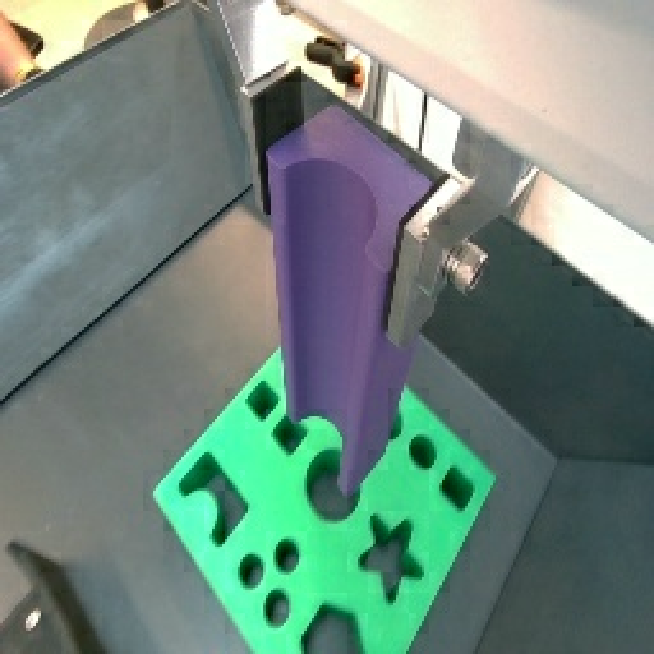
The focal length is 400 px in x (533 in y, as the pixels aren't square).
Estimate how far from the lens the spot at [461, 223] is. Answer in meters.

I'd say 0.100 meters.

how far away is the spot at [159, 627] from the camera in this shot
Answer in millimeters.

That's 363 millimeters.

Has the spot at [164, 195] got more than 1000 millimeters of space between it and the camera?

nope

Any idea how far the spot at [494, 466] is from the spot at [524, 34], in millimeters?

I'd say 430 millimeters.

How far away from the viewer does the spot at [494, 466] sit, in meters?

Estimated at 0.434 meters.

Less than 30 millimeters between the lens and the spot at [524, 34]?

nope

